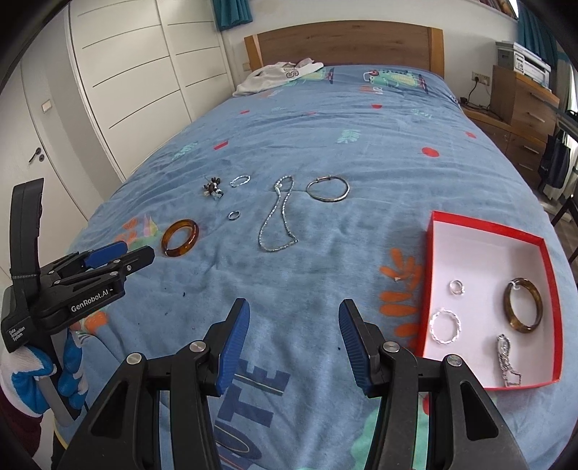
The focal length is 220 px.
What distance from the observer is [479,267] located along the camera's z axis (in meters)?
0.214

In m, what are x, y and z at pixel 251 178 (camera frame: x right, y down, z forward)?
(-0.083, -0.133, 0.415)

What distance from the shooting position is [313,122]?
584 mm

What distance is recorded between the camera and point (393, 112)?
59.6 cm

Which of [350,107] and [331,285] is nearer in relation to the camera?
[331,285]

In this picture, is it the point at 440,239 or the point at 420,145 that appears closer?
the point at 440,239

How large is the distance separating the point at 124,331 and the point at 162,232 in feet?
0.657

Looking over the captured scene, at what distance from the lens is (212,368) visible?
6.7cm

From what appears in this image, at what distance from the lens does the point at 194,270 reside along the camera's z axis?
30.1 cm

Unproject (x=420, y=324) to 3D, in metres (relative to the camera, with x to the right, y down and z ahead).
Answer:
(0.129, 0.079, 0.191)

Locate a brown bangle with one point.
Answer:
(523,306)

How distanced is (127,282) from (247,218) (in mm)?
249

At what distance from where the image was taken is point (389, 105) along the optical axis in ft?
2.161

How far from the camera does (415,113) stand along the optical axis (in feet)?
1.947

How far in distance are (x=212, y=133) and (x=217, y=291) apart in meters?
0.657

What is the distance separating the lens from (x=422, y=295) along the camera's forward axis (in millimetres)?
212

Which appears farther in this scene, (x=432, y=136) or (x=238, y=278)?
(x=432, y=136)

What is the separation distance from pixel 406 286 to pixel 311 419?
0.171 metres
